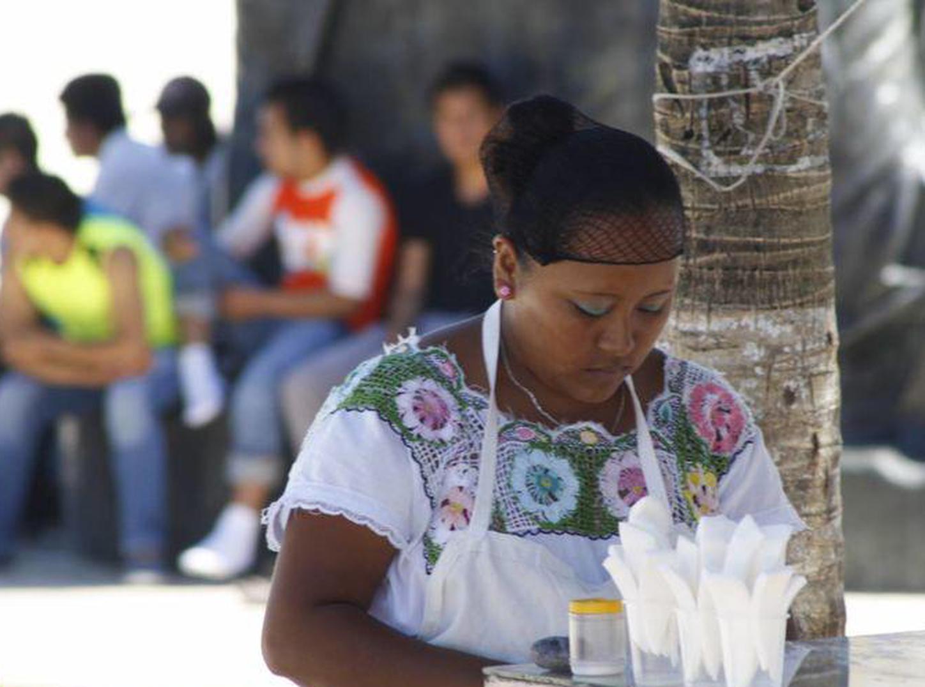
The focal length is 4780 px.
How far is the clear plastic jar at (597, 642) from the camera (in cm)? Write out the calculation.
Endpoints: (597, 597), (597, 677)
Real size ≈ 10.5 cm
Apparent size = 677 - 597 = 80 px
Depth = focal length × real size / apparent size = 4780 × 10.5 / 80 = 627.4 cm
